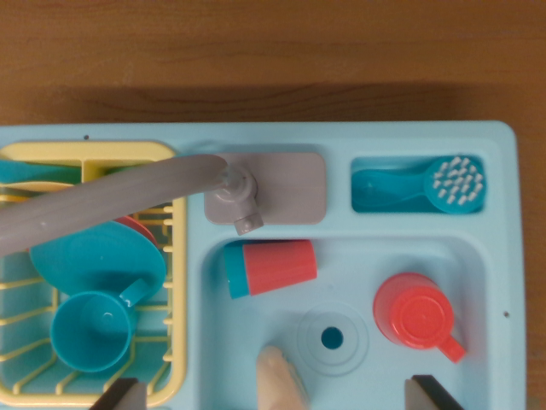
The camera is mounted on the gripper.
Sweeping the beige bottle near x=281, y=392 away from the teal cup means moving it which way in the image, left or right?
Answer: right
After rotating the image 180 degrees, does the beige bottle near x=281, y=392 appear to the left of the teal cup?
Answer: yes
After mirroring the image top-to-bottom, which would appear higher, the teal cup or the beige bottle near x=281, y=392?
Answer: the beige bottle
